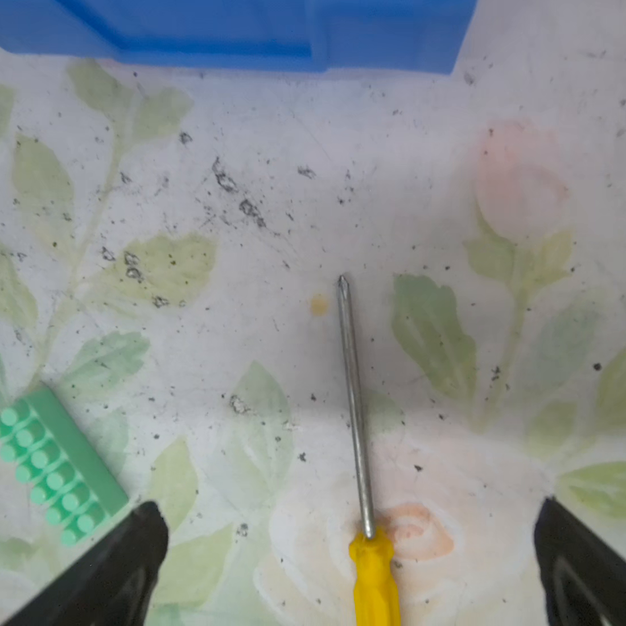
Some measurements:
The green studded strip lies ahead of the gripper tips, along the gripper axis, by 49 mm.
Lining the jaws up with the bin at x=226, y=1 requires a translation of 31 mm to the left and 108 mm up.
The fingertips would draw even with the bin after a forward move of 63 mm.
For the fingers to line up with the screwdriver, the hand should shift 7 mm to the right.
